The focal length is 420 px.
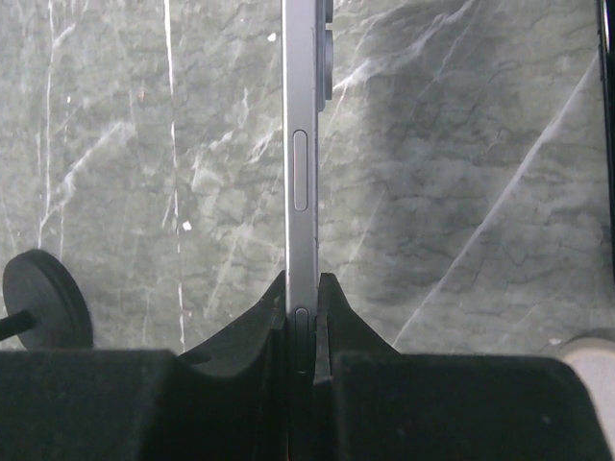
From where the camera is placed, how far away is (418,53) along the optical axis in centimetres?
16.2

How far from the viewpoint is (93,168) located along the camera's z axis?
293 millimetres

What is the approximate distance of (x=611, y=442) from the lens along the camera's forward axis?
0.16 metres

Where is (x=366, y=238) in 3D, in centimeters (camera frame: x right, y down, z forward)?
(2.8, 0.4, 19.5)

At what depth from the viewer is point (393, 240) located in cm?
18.8

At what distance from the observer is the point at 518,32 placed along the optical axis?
14.2 cm

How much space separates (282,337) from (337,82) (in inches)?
5.05

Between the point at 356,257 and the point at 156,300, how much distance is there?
0.16 m

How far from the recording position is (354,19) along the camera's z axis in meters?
0.17

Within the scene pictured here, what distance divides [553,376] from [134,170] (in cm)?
27.6

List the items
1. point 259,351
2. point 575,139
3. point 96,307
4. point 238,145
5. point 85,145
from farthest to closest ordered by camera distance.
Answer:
point 96,307, point 85,145, point 238,145, point 575,139, point 259,351

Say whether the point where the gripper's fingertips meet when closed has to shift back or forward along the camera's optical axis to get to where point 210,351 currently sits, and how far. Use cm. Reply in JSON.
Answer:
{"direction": "back", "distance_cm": 7.1}

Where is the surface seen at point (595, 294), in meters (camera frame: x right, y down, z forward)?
(0.107, 0.024, 0.150)

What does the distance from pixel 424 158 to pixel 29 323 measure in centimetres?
35.4

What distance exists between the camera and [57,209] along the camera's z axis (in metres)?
0.33

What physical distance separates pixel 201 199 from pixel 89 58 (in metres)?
0.12

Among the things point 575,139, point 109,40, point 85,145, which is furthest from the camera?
point 85,145

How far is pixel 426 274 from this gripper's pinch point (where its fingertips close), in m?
0.06

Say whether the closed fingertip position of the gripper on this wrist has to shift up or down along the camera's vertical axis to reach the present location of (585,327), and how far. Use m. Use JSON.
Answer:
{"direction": "down", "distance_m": 0.019}

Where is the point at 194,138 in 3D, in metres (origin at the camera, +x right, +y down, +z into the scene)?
(-0.063, -0.051, 0.236)

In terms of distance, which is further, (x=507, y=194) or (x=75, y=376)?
(x=507, y=194)

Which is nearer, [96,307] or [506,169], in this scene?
[506,169]

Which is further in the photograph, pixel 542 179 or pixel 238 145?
pixel 238 145

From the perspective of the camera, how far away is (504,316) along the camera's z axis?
169 mm

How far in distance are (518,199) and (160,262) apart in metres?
0.22

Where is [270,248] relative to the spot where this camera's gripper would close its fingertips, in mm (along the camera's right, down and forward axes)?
(-20, -8, 78)

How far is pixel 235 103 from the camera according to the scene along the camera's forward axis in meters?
0.21
